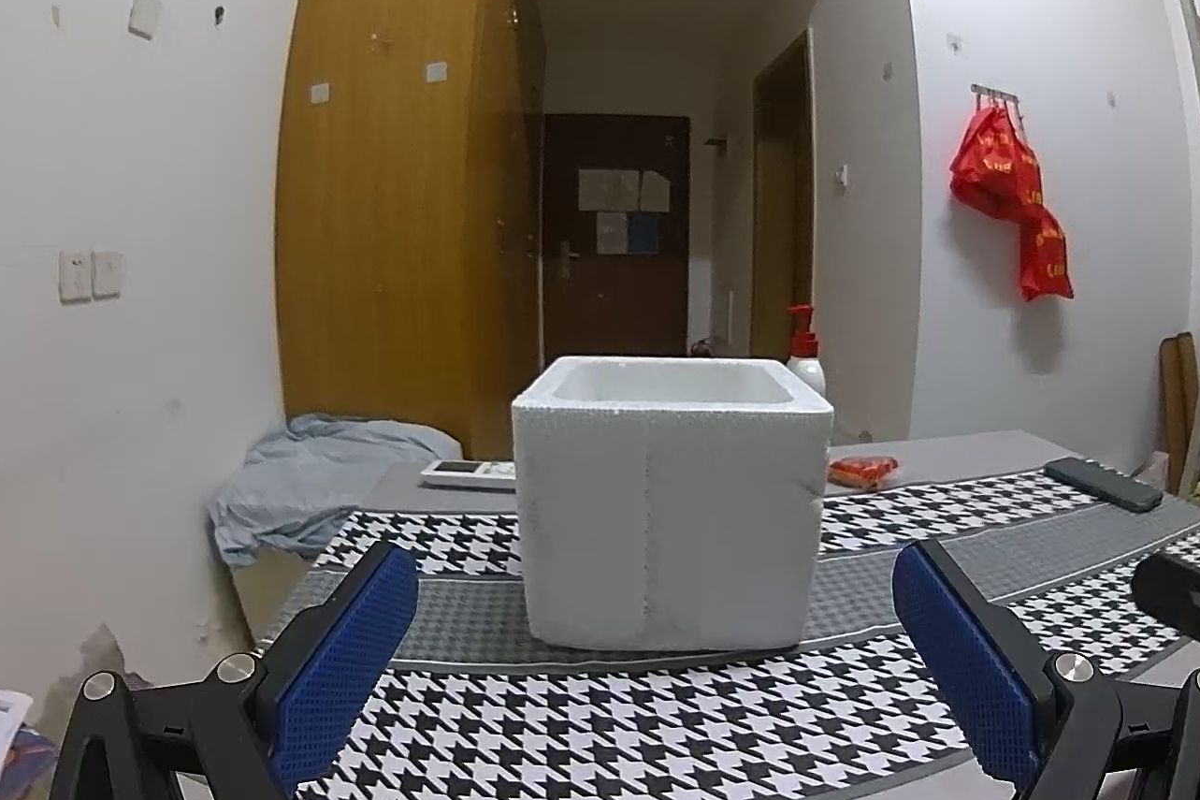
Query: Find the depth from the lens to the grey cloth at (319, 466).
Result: Estimated at 121.3 cm.
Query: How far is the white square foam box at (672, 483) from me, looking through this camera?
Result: Maybe 31.2 cm.
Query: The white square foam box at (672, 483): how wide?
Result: Probably around 17.3 cm.
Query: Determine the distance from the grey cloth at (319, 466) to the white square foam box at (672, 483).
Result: About 122.7 cm apart.
